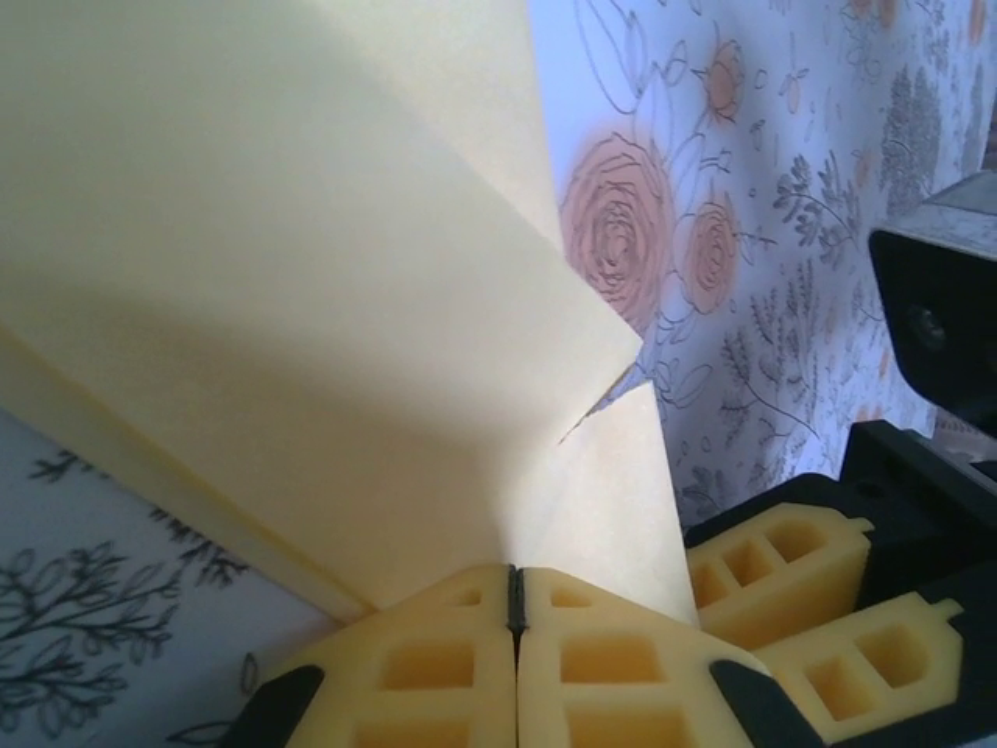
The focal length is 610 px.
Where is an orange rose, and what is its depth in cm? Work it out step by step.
Location: (708, 265)
Edges: (699, 312), (717, 204)
Apparent span = √((717 - 699)² + (312 - 204)²) = 109 px
Real span ≈ 2.6 cm
Depth = focal length · real span / apparent span = 610 · 2.6 / 109 = 14.6 cm
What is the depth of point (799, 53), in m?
0.169
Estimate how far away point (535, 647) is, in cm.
6.6
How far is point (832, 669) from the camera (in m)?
0.106
